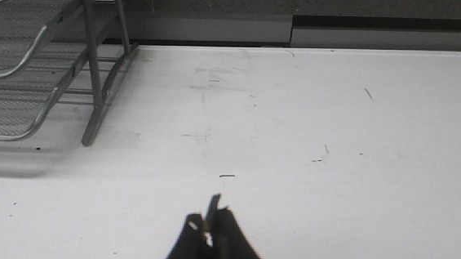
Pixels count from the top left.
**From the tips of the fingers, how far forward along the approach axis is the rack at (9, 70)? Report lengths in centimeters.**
approx. 23.9 centimeters

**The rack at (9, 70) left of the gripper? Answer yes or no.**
yes

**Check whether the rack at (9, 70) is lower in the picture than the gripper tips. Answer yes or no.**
no

